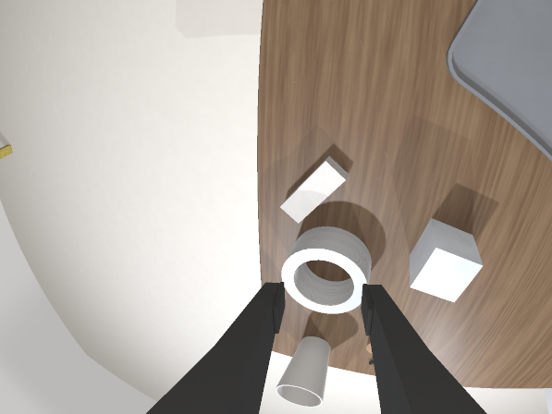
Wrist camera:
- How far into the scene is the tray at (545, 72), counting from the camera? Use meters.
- 0.179 meters
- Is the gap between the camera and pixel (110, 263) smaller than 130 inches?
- Yes
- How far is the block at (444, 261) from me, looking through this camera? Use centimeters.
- 25.9 centimeters
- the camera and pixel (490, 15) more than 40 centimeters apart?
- No
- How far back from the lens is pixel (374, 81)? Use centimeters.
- 26.2 centimeters
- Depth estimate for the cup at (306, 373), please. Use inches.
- 16.0 inches
